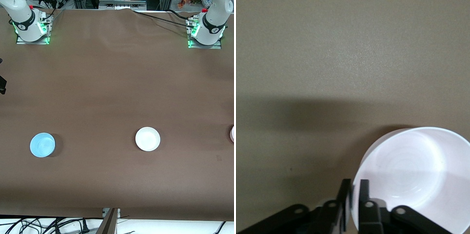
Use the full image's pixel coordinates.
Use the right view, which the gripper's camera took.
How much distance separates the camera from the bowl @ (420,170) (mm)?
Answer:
197 millimetres
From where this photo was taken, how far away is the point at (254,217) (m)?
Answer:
0.194 metres
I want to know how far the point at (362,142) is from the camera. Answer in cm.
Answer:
18.9 centimetres
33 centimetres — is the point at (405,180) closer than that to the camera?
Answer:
yes
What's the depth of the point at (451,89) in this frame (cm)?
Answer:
18.5 centimetres
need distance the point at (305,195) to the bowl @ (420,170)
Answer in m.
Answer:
0.122 metres
